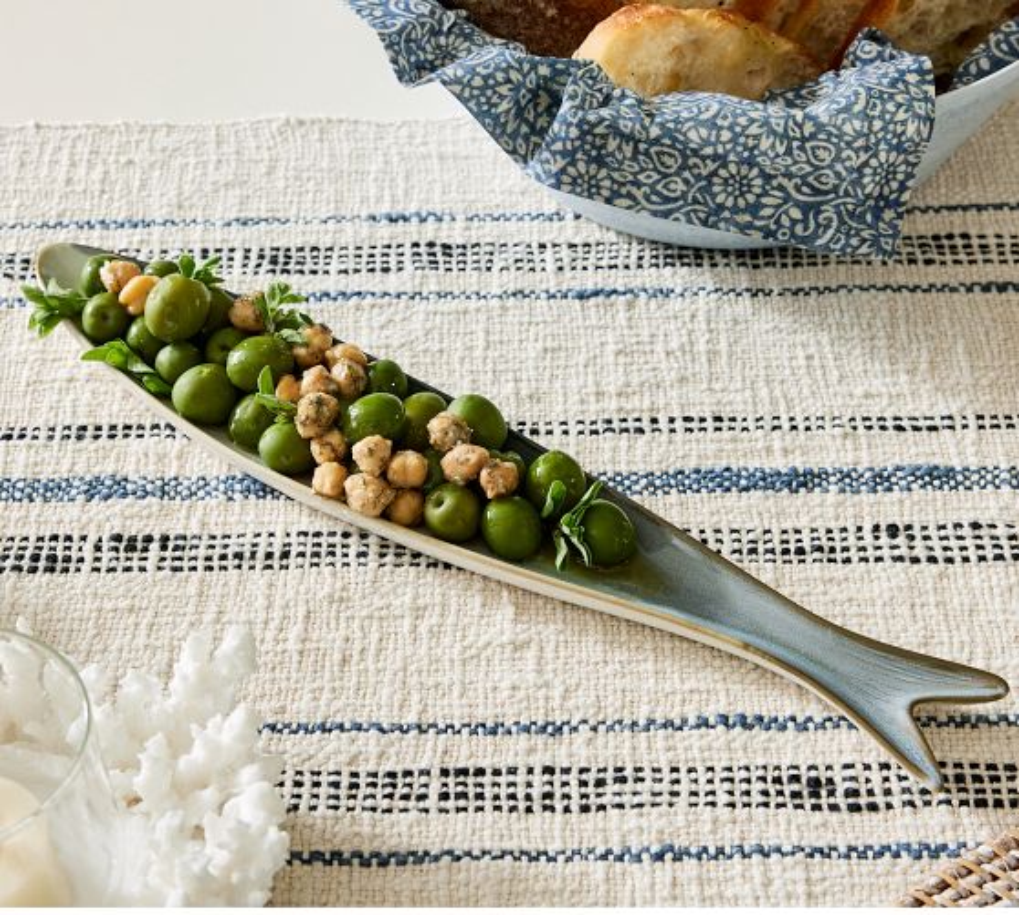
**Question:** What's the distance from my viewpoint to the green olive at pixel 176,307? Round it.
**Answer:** 0.76 m.

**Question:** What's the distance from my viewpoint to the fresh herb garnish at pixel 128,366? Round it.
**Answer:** 0.77 m.

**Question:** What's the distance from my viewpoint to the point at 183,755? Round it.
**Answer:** 0.64 m.

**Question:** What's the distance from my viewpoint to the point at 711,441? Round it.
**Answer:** 0.78 m.

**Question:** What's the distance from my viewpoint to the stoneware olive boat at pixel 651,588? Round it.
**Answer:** 0.71 m.

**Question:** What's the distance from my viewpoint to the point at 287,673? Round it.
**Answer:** 0.71 m.

